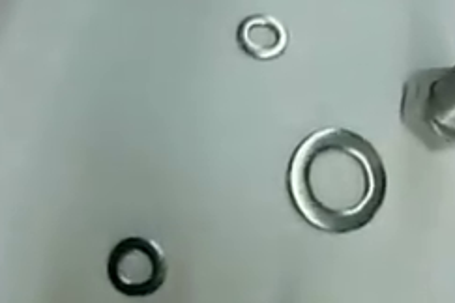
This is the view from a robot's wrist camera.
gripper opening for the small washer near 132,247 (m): 0.019
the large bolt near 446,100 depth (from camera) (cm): 11.1
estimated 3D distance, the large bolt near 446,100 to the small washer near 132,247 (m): 0.117
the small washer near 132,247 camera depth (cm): 12.8
